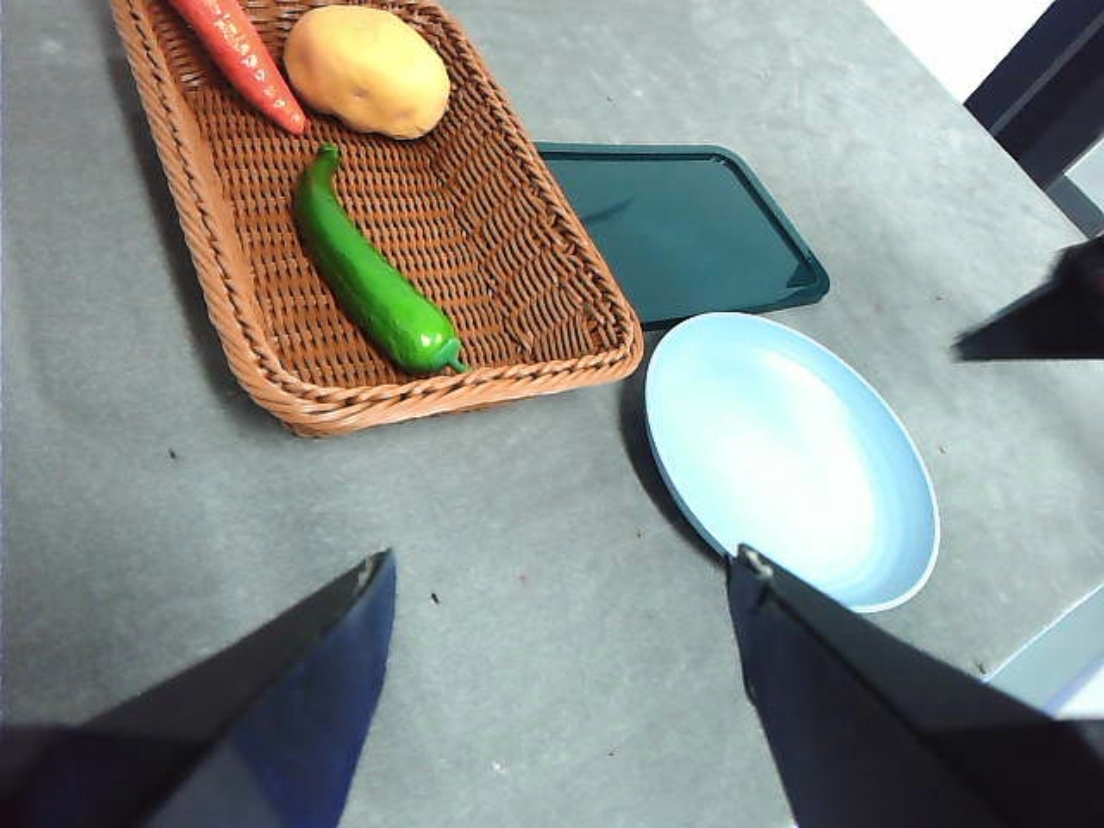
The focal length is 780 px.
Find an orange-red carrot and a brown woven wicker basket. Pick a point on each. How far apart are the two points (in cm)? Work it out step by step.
Orange-red carrot: pixel (237, 52), depth ~ 39.7 cm
Brown woven wicker basket: pixel (568, 285), depth ~ 41.1 cm
Gap across the image ~ 20.2 cm
Depth gap = 41.1 - 39.7 = 1.4 cm
Straight-line distance = sqrt(gap across the image**2 + depth gap**2) = sqrt(20.2**2 + 1.4**2) = 20.2 cm
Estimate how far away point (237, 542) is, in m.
0.312
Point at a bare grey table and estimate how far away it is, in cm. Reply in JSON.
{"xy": [516, 656], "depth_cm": 33.3}
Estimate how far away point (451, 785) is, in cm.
29.5
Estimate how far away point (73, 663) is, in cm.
26.6
